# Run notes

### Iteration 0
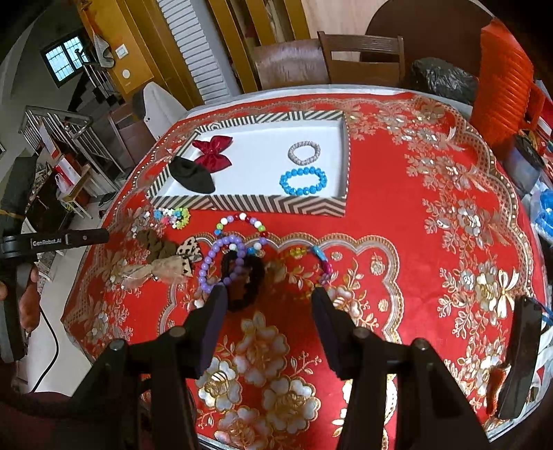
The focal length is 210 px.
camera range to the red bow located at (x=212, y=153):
37.1 centimeters
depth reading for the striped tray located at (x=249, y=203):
27.1 centimeters
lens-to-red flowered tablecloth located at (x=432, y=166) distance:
25.7 centimeters

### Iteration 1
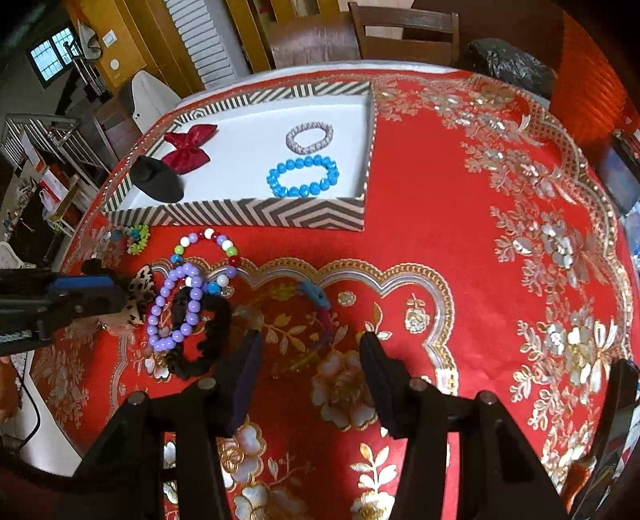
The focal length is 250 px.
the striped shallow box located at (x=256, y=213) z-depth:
18.3 centimeters
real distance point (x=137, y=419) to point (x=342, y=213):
16.1 centimeters

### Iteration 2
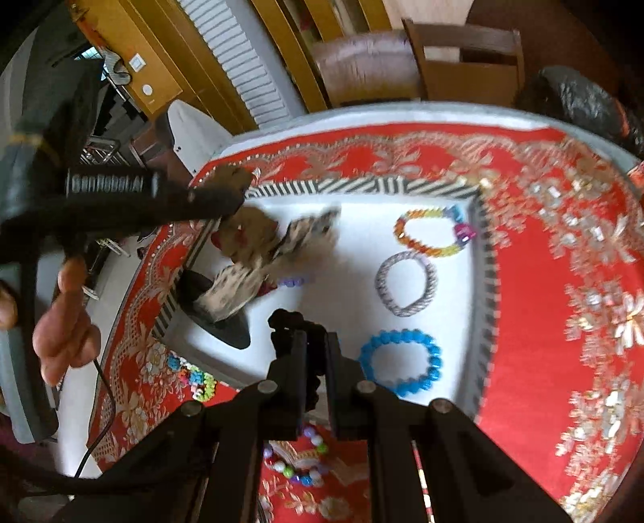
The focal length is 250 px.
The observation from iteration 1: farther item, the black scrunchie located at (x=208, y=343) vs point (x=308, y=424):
the black scrunchie located at (x=208, y=343)

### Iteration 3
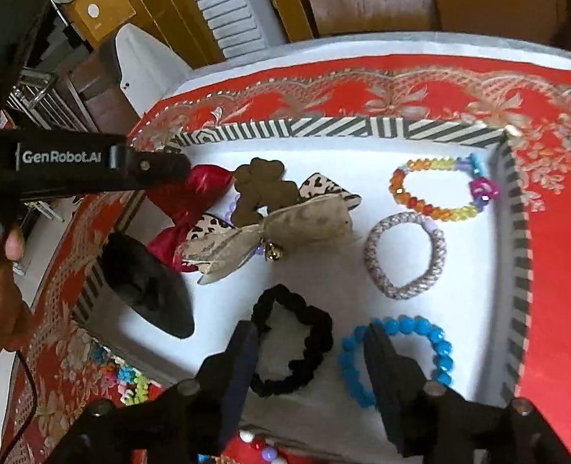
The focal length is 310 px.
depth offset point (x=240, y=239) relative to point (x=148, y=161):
5.5 centimeters
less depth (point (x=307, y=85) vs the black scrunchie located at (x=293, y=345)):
the black scrunchie located at (x=293, y=345)

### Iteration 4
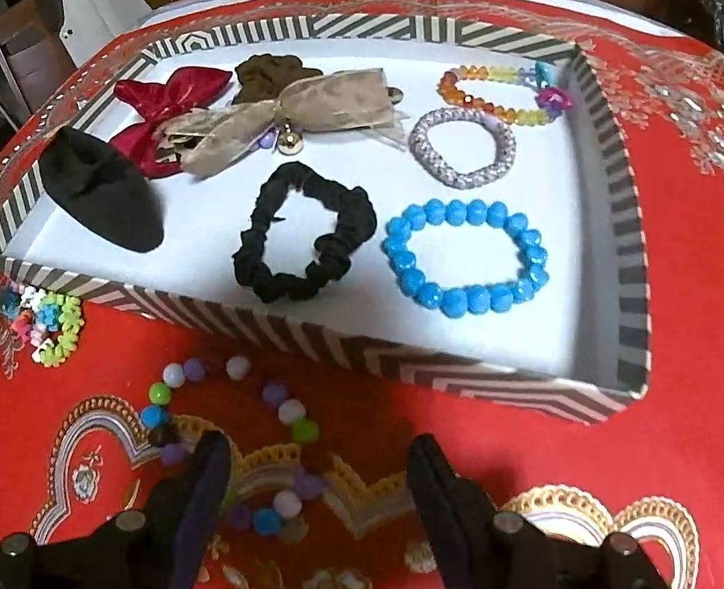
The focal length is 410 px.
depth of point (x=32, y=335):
16.4 centimeters
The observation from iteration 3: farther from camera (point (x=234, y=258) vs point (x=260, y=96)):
point (x=260, y=96)
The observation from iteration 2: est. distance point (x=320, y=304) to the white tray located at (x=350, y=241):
7.3 centimeters
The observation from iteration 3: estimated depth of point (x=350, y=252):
20.4 centimeters
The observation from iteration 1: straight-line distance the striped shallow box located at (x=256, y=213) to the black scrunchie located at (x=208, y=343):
10.3 centimeters
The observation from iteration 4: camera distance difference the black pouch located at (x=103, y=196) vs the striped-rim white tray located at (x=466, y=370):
4.4 centimeters
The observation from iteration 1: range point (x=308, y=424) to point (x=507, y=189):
26.8 centimeters
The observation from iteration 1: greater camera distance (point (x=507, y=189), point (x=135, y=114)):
point (x=135, y=114)
